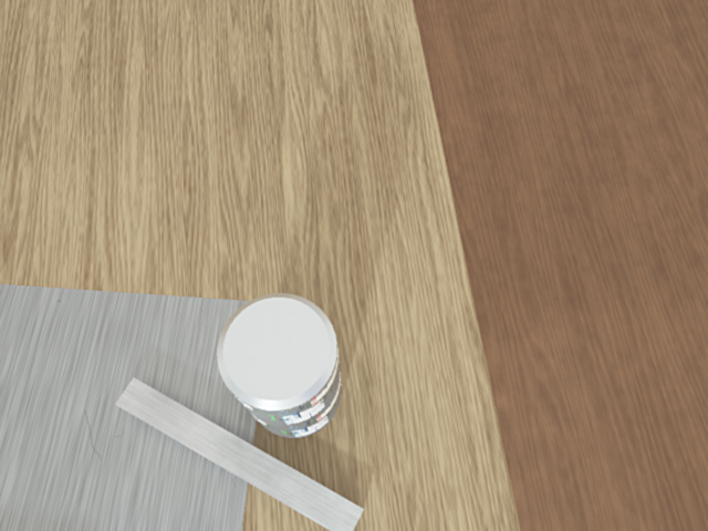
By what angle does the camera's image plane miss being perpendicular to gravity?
23 deg

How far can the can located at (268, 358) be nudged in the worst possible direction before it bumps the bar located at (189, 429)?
0.014 meters

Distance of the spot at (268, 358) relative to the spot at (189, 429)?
0.128 meters

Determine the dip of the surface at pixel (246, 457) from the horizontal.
0 deg

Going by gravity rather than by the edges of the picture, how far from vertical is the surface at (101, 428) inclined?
90 deg

